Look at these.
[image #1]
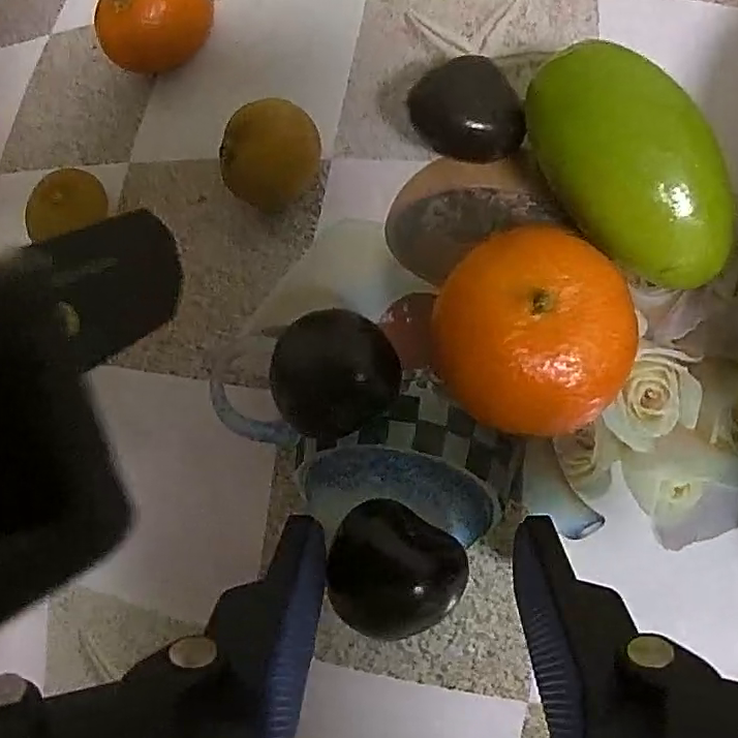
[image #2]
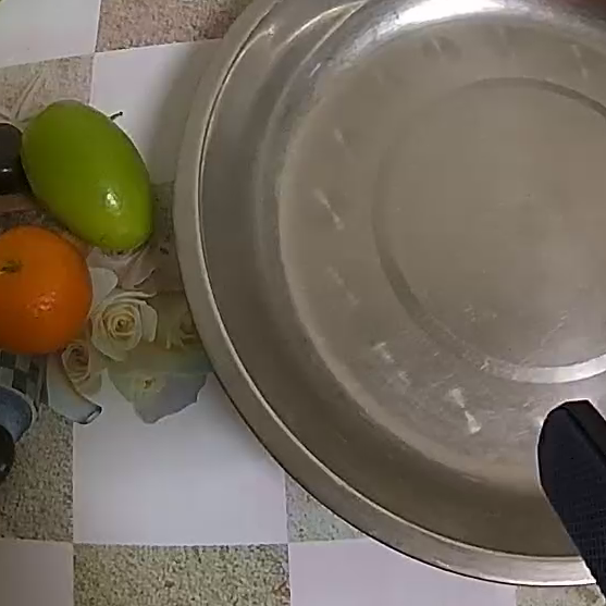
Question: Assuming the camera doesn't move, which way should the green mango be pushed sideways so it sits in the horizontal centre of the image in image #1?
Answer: Left.

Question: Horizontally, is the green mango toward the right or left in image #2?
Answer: Left.

